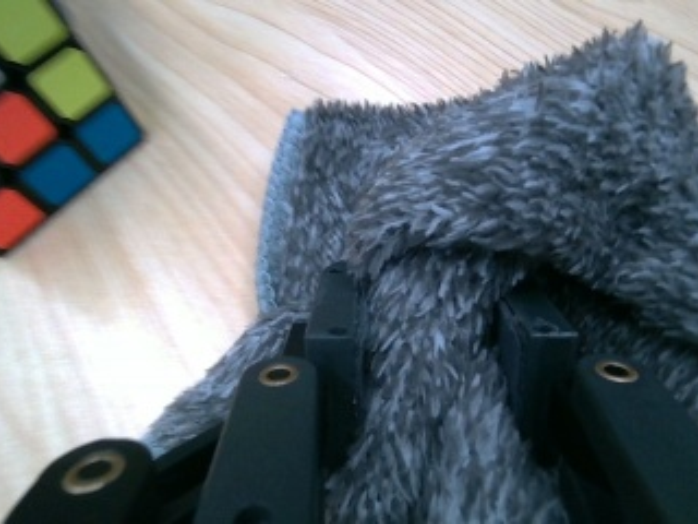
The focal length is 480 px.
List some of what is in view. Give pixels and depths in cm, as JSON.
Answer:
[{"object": "grey fuzzy cloth", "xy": [528, 219], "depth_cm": 7.4}]

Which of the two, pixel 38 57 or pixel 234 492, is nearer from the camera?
pixel 234 492

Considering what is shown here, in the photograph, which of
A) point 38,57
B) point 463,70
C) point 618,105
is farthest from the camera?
point 463,70

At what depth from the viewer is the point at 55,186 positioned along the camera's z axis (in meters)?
0.14

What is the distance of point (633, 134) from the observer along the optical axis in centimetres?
7.4

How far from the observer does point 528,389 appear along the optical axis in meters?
0.07

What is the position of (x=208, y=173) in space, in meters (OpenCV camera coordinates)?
(-0.043, -0.027, 0.149)

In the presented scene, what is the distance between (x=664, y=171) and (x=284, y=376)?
6.8 cm

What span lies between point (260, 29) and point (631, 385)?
173 mm

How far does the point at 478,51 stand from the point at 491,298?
4.64 inches

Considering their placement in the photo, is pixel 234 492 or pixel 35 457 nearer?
pixel 234 492

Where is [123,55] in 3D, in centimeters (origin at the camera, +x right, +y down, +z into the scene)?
(-8.3, -7.6, 18.0)

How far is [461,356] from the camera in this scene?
0.253 feet

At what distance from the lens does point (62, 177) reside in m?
0.14

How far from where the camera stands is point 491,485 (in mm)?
68

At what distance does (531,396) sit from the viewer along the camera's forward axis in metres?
0.07

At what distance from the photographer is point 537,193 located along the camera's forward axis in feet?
0.24

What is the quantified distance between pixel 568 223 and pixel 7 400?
0.13m
